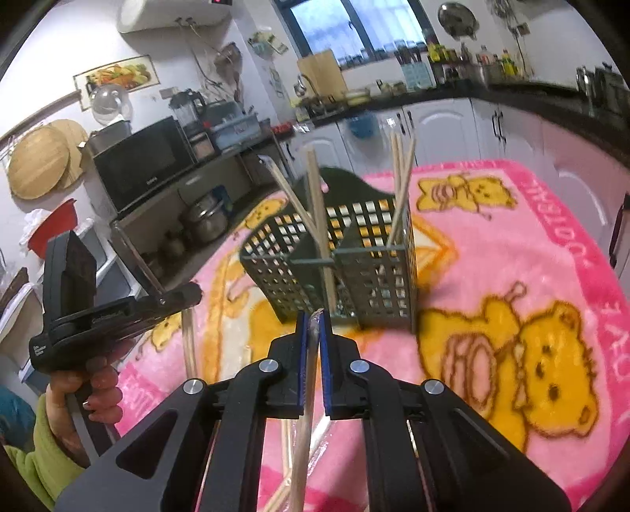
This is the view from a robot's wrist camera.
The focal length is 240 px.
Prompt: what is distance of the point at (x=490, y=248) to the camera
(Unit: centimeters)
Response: 26.6 centimeters

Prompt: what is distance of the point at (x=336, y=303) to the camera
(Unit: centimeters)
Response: 26.7 centimeters

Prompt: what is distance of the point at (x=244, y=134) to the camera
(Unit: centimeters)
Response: 131.0 centimeters

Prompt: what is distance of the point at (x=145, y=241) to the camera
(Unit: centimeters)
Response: 106.6 centimeters

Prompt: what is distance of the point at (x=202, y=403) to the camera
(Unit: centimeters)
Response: 6.0 centimeters

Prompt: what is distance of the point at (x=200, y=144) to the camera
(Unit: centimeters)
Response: 101.2 centimeters

